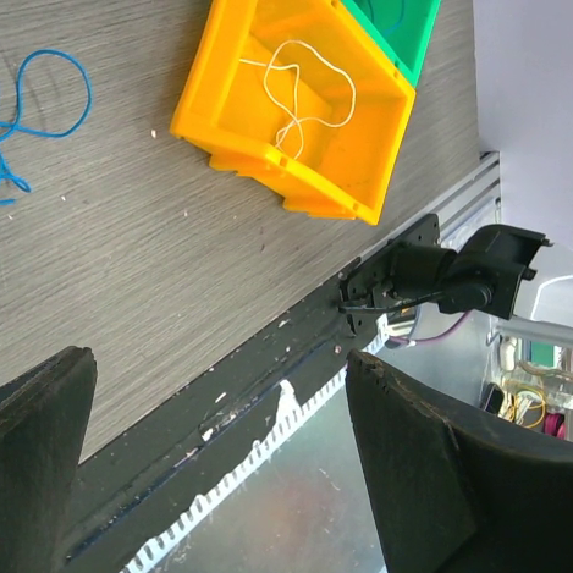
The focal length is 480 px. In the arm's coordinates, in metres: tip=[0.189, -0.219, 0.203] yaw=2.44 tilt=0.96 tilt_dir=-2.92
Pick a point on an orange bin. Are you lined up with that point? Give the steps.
Orange bin: pixel (365, 147)
Spot straight below the gripper: (18, 286)
Offset right in the picture ≈ 0.272 m
Offset up in the picture ≈ 0.100 m
Picture right, in the arm's axes = (cos(yaw), sin(yaw)) = (cos(2.44), sin(2.44)) = (-0.764, 0.645)
Picture up, in the arm's axes = (-sin(yaw), cos(yaw)) = (-0.645, -0.764)
Move = offset right × picture right + offset up × picture up = 0.272 × (-0.764, 0.645) + 0.100 × (-0.645, -0.764) = (-0.272, 0.099) m
Target = tip + move = (0.189, -0.219) + (-0.272, 0.099) = (-0.083, -0.120) m
Length of the move = √((-0.272)² + 0.099²) = 0.289 m
Lined up (within 0.02 m)? 0.289 ≥ 0.02, so no
